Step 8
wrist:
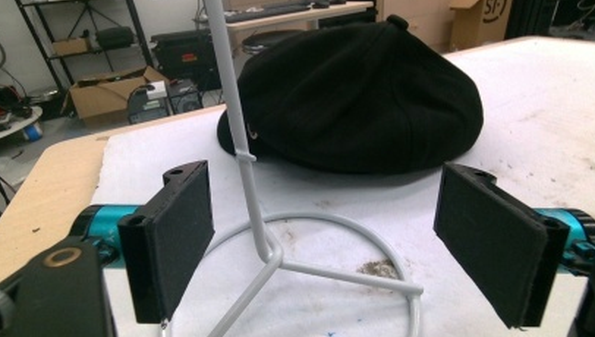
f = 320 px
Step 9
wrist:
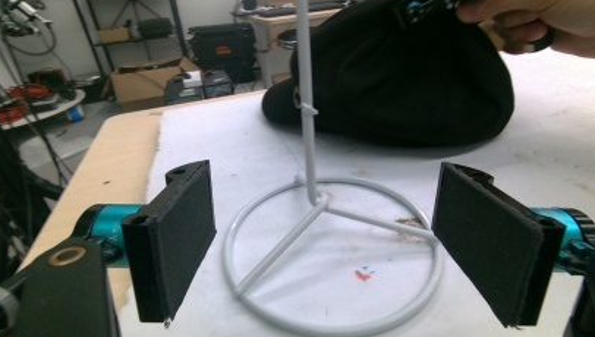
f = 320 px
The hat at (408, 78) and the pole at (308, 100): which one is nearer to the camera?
The pole.
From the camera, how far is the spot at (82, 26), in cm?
Approximately 245.1 cm.
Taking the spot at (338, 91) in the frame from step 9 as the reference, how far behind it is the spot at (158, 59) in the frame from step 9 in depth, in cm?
Approximately 268.0 cm.
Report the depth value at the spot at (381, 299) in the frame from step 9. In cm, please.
Approximately 17.2 cm.
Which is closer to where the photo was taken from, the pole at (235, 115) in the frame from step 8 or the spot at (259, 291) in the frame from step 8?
The pole at (235, 115) in the frame from step 8.
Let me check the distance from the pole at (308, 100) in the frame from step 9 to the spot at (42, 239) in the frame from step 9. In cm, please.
Approximately 26.3 cm.
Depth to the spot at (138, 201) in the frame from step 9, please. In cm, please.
Approximately 29.8 cm.
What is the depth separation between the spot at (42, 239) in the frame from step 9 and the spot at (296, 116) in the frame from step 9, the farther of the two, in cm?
Approximately 9.6 cm.
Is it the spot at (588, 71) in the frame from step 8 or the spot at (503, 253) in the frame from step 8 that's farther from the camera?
The spot at (588, 71) in the frame from step 8.
